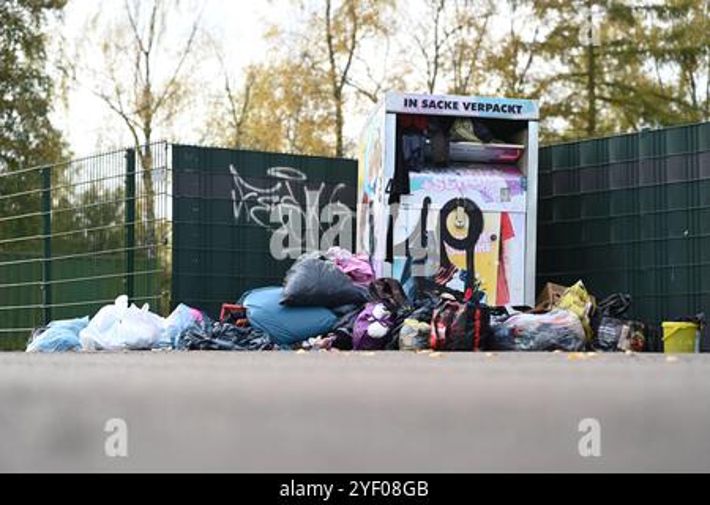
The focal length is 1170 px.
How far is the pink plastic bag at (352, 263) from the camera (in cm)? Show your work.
Opposite edges: (331, 246), (372, 281)
True size ≈ 35.2 cm
Apparent size = √((372 - 331)² + (281 - 246)²) = 54 px
Depth = focal length · true size / apparent size = 1170 · 35.2 / 54 = 762.7 cm
